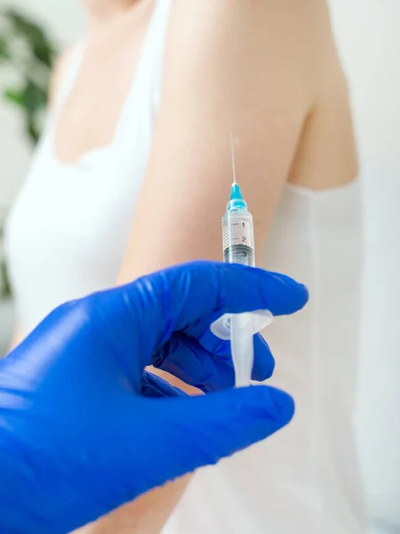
Teleop here, how wide is the syringe barrel so I can set the jaws? No need to be exact.
13 mm
I'm curious how wide the syringe is.
a: 22 mm
b: 38 mm
a
